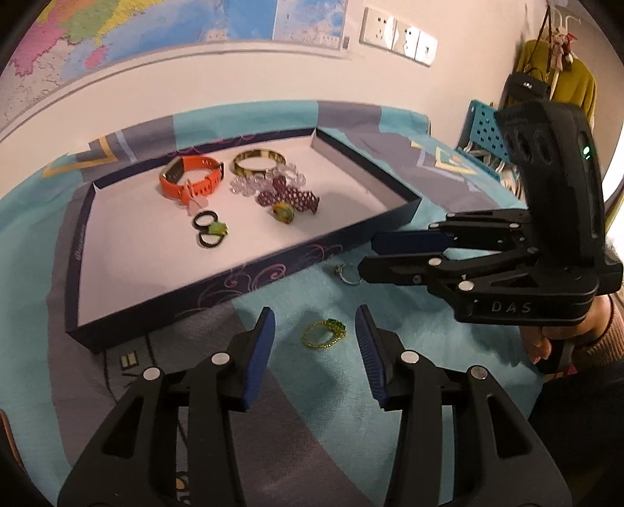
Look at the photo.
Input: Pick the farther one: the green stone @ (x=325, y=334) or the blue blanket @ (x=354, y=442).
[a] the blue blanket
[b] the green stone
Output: [b]
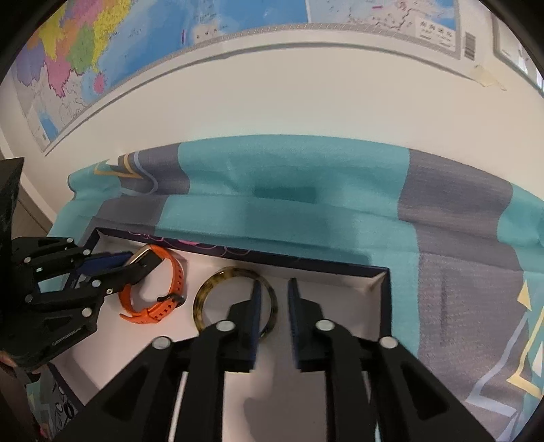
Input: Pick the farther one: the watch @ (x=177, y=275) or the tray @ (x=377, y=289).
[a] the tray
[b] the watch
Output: [b]
